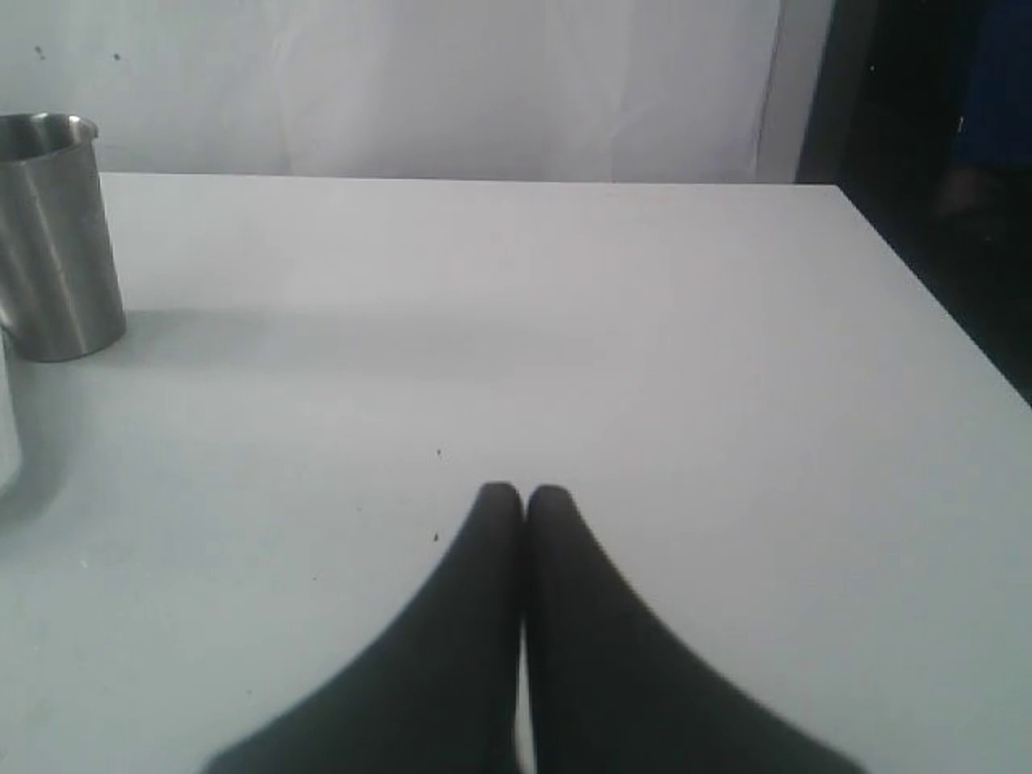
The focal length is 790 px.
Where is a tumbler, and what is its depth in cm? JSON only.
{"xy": [52, 234], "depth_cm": 42.8}
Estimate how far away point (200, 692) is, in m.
0.286
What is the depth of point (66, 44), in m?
0.675
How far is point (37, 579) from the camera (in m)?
0.328
